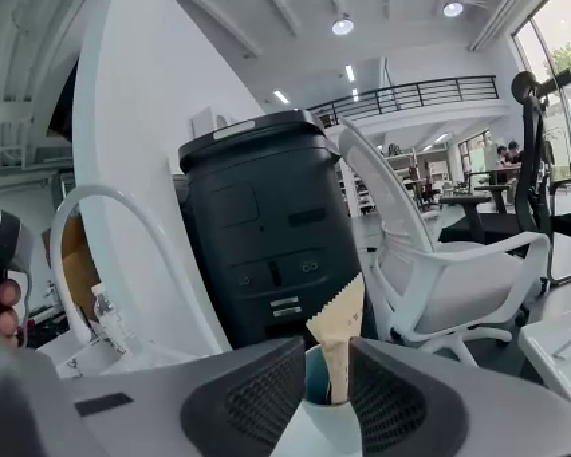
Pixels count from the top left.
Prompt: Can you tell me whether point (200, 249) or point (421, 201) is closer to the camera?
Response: point (200, 249)

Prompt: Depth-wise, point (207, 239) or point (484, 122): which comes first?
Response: point (207, 239)

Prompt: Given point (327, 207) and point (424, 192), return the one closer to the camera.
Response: point (327, 207)

